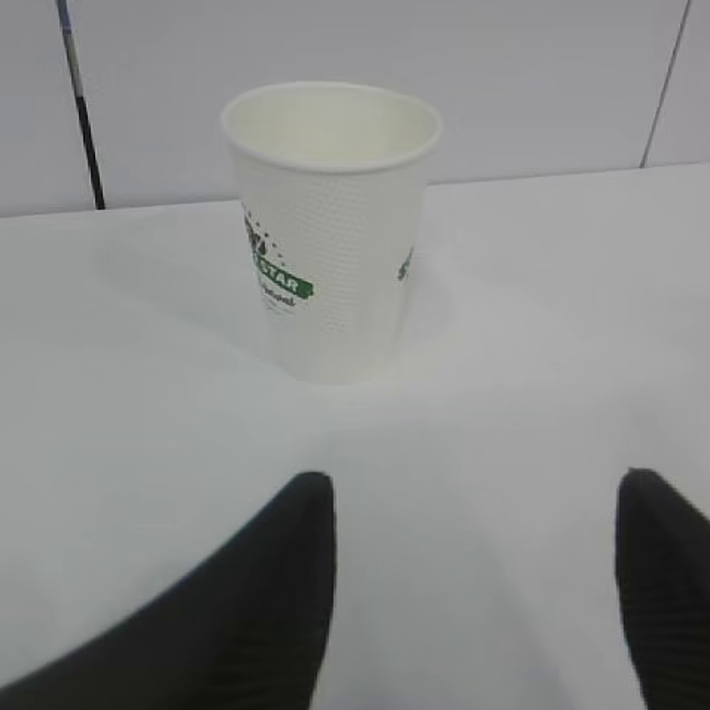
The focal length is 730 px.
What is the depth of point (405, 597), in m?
0.254
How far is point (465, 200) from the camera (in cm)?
51.5
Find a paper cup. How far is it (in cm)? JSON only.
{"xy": [334, 229], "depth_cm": 28.0}
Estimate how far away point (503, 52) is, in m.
0.490
